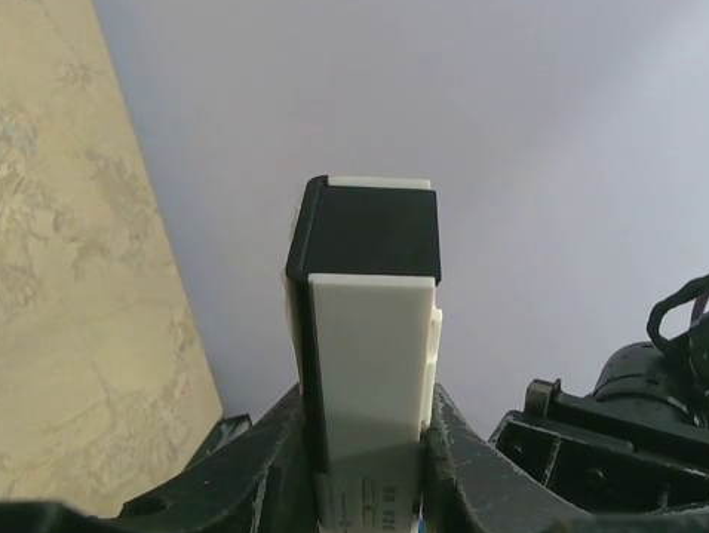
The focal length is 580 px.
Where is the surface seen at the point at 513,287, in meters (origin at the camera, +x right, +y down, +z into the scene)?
(0.206, 0.027, 0.732)

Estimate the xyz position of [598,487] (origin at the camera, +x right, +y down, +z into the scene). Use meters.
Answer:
(0.087, 0.079, 0.196)

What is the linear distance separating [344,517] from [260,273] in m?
0.645

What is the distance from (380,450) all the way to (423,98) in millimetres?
648

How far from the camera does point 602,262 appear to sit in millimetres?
716

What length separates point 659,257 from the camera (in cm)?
70.8

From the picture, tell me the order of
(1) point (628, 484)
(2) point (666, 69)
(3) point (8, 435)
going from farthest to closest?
(2) point (666, 69), (3) point (8, 435), (1) point (628, 484)

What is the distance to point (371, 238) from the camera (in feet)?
0.295

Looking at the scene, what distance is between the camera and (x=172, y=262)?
71.7 cm

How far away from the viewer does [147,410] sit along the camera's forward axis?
1.883 feet

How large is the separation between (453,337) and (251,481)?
686mm

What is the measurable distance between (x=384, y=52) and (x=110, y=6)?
0.329m

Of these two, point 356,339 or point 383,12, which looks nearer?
point 356,339

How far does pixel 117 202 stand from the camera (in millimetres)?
621

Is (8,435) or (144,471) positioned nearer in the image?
(8,435)

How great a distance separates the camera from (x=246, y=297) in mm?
765

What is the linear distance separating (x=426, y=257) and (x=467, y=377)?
70.1 cm

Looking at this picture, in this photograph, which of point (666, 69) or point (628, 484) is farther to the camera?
point (666, 69)

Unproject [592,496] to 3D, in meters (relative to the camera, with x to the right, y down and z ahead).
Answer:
(0.085, 0.082, 0.196)

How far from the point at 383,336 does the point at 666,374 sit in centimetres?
23.5

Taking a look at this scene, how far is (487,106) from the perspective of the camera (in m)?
0.700

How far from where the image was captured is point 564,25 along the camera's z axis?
2.219 feet

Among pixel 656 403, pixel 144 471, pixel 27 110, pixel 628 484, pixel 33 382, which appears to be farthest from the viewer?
pixel 144 471
